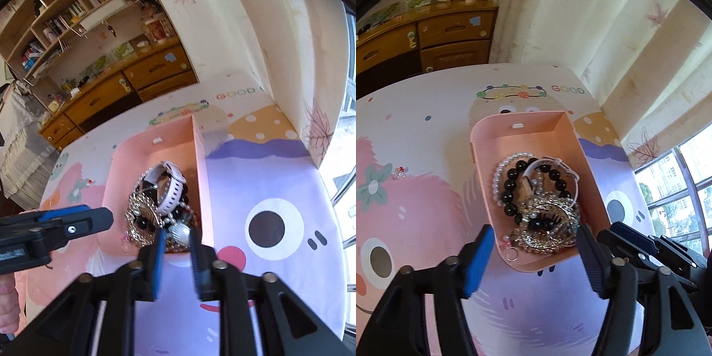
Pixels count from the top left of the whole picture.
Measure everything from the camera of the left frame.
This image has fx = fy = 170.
the white watch located at (172, 186) camera distance (cm):
16.8
camera-to-pixel (101, 156) distance (cm):
35.5
viewer distance to pixel (91, 72) (cm):
109.7
far object pixel (291, 84) vs pixel (193, 235):
pixel (291, 84)
pixel (74, 70) compared to pixel (51, 183), nearer:
pixel (51, 183)
the white watch located at (172, 186) → pixel (193, 235) length (cm):
7.0
pixel (107, 311) z-depth (cm):
4.2
